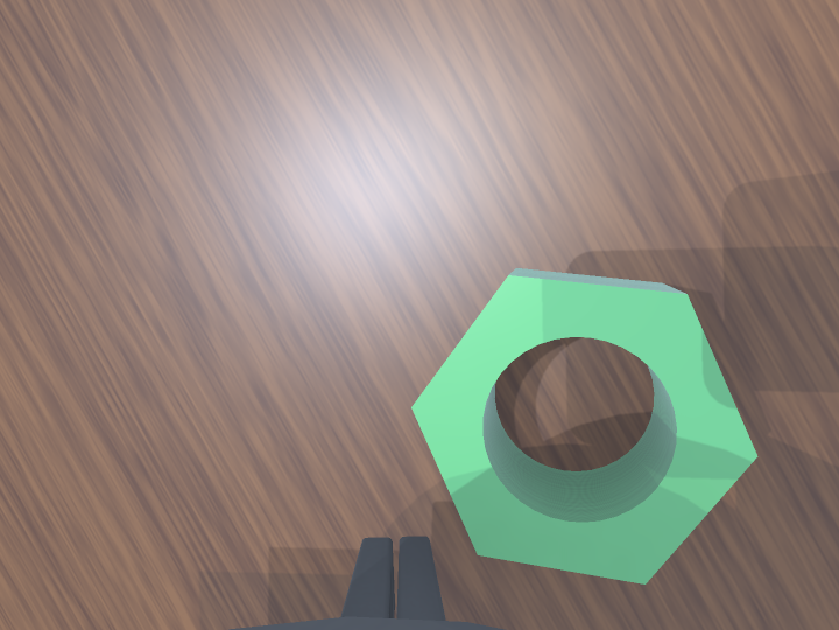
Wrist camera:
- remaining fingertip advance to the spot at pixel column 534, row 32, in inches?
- approximately 1.0 in
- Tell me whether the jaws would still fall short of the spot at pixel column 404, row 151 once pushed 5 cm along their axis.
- no
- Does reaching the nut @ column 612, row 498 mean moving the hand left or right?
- right
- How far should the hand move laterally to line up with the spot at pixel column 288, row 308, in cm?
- left: 1.9 cm
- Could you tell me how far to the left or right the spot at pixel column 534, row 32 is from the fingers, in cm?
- right: 2.1 cm
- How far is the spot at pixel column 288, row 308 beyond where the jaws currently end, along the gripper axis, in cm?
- approximately 2.8 cm
